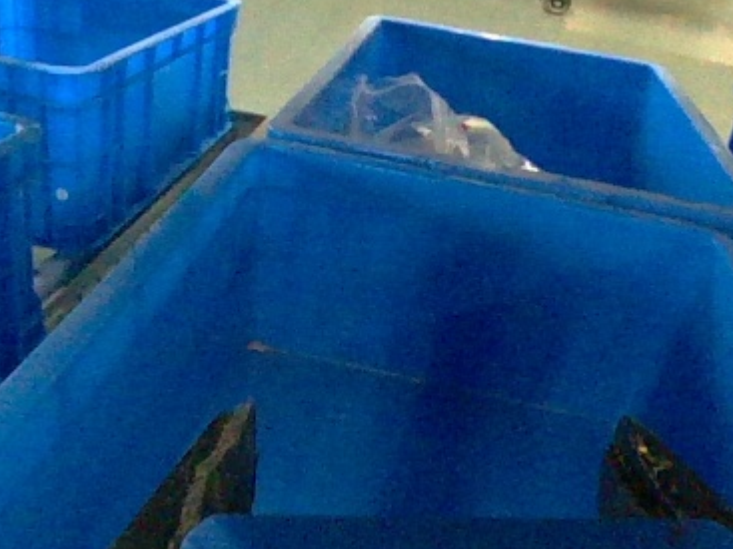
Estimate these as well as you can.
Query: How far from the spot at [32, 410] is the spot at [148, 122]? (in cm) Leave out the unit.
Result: 53.6
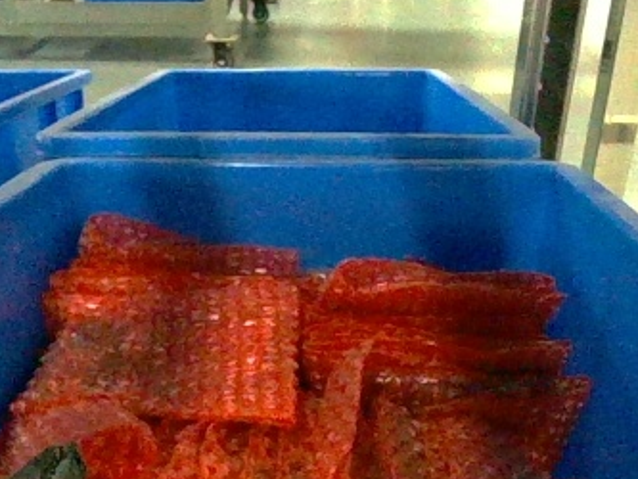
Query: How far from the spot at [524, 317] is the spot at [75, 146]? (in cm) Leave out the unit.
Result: 31.4
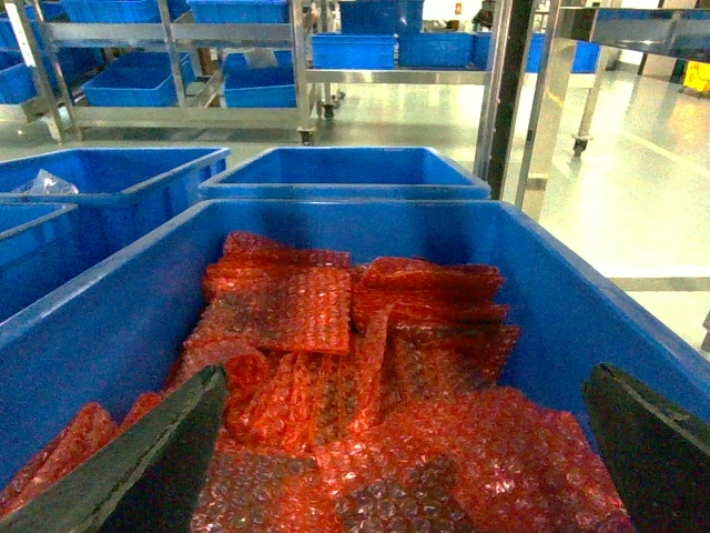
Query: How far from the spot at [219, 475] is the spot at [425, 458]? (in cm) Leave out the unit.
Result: 10.7
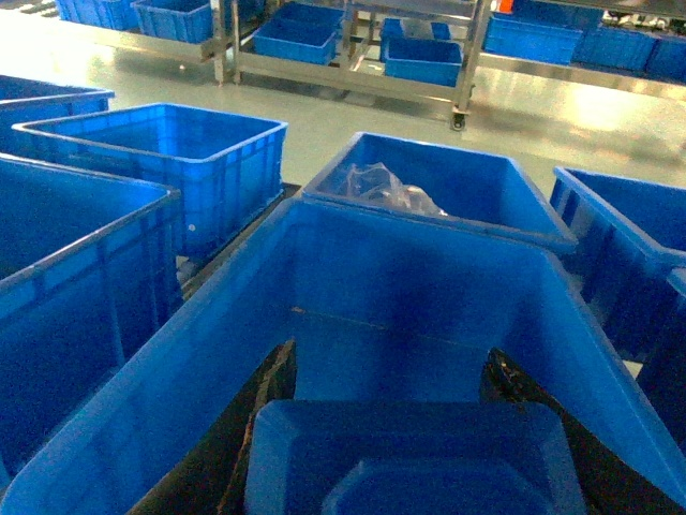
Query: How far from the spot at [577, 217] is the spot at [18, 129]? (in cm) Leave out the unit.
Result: 91.5
